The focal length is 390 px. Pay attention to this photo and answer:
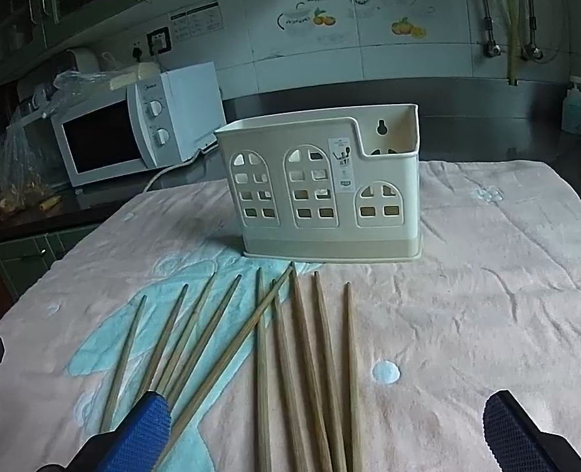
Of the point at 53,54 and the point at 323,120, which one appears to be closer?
the point at 323,120

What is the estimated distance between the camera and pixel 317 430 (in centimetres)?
21.2

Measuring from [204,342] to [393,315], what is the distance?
0.157 m

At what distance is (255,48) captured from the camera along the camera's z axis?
1.110 metres

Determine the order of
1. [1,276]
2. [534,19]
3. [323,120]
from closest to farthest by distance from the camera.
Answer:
[323,120]
[534,19]
[1,276]

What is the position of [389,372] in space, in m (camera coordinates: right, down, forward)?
(0.068, 0.093, 0.247)

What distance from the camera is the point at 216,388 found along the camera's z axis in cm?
26.7

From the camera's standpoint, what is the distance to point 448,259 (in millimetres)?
352

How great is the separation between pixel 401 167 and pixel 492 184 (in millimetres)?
262

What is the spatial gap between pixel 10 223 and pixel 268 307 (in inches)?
44.11

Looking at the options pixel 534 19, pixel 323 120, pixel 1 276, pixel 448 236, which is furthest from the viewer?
pixel 1 276

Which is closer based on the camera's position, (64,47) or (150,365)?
(150,365)

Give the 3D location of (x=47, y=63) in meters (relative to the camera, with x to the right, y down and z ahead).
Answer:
(-0.864, -0.638, 1.074)

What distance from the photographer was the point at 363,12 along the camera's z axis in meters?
0.990

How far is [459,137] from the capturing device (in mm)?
817

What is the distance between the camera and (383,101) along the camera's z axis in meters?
1.086

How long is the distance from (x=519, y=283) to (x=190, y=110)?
0.896 metres

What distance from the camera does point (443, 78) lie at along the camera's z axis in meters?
1.011

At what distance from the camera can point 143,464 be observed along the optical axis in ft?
0.279

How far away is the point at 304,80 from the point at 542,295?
1.019 metres

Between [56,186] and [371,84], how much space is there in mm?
1070

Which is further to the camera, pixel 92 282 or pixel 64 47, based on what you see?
pixel 64 47

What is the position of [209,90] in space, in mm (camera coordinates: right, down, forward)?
(-240, -431, 1066)
